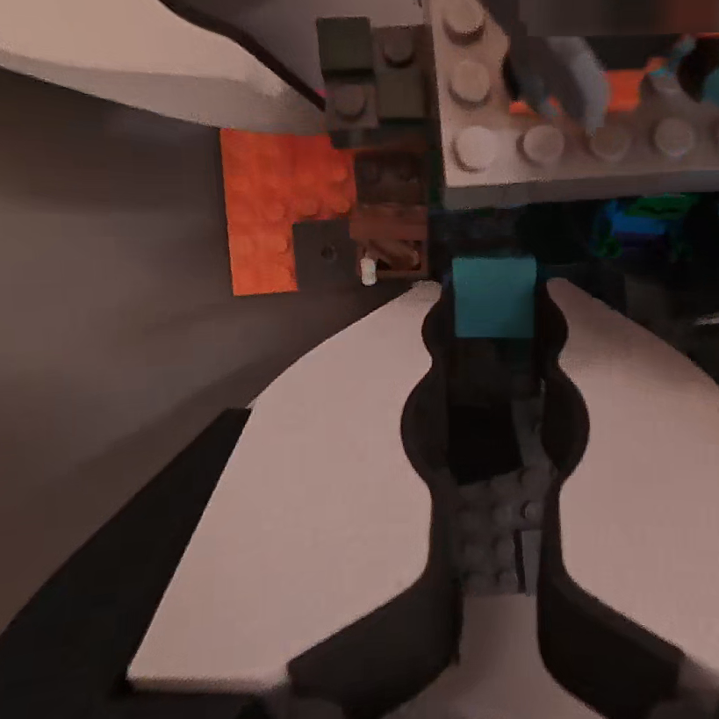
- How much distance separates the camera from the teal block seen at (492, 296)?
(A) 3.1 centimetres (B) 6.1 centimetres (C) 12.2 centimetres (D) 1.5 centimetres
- (C)
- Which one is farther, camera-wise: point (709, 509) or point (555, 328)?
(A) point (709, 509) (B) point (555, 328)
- (B)
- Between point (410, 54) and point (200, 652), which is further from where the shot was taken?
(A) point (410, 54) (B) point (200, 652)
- (A)
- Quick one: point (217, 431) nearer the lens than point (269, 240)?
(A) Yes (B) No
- (A)
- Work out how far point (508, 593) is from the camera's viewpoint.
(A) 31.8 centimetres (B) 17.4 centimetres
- (B)
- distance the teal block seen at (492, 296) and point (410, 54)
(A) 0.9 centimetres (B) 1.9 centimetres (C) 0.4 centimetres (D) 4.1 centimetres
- (D)
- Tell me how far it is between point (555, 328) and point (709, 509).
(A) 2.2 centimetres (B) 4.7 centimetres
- (B)
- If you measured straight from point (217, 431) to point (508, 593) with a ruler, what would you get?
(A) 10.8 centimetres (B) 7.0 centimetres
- (A)
